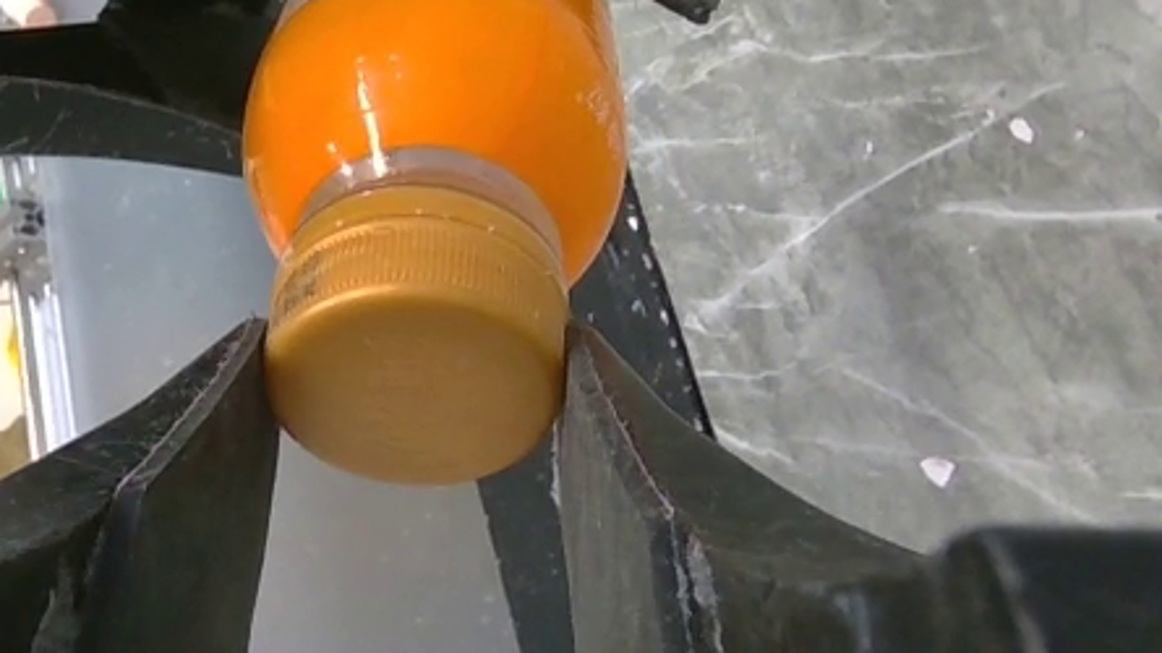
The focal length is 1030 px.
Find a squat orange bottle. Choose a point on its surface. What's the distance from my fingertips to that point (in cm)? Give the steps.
Where the fingertips would meet: pixel (418, 344), depth ≈ 14.9 cm
Squat orange bottle: pixel (432, 118), depth ≈ 14.5 cm
Ahead = object depth - fingertip depth = 14.5 - 14.9 = -0.4 cm
Right of the fingertips ≈ 0.2 cm
Down from the fingertips ≈ -3.2 cm
Straight-line distance = √(ahead² + right² + down²) = √((-0.4)² + 0.2² + (-3.2)²) = 3.2 cm
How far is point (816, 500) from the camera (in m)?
0.341
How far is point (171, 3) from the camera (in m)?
0.211
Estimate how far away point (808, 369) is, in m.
0.345
